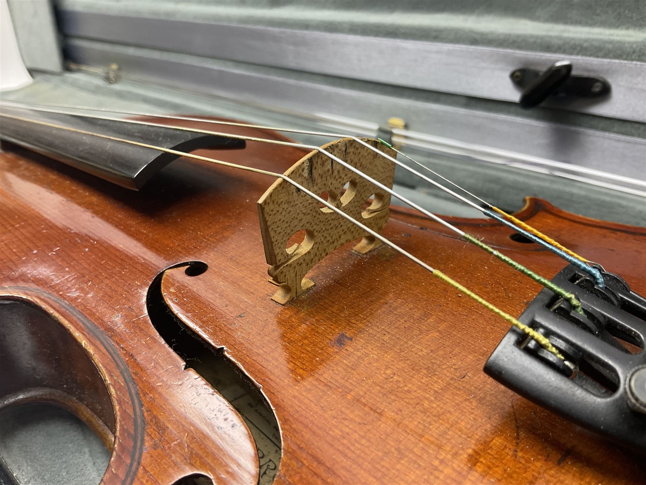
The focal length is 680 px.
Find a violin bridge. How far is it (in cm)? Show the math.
Pixel: (318, 218)
Endpoints: (269, 282), (380, 145)
Apparent size = sqrt((380 - 269)^2 + (282 - 145)^2) = 176 px
Physical size ≈ 3.7 cm
Distance = focal length * physical size / apparent size = 680 * 3.7 / 176 = 14.3 cm
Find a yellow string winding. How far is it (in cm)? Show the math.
Pixel: (502, 315)
Endpoints: (433, 269), (564, 358)
Apparent size = sqrt((564 - 433)^2 + (358 - 269)^2) = 158 px
Physical size ≈ 2.6 cm
Distance = focal length * physical size / apparent size = 680 * 2.6 / 158 = 11.2 cm
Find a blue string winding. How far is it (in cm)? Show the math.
Pixel: (551, 248)
Endpoints: (485, 209), (604, 282)
Apparent size = sqrt((604 - 485)^2 + (282 - 209)^2) = 140 px
Physical size ≈ 2.6 cm
Distance = focal length * physical size / apparent size = 680 * 2.6 / 140 = 12.6 cm
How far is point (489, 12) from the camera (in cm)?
21.1
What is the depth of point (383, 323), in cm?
13.8
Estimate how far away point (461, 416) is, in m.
0.118
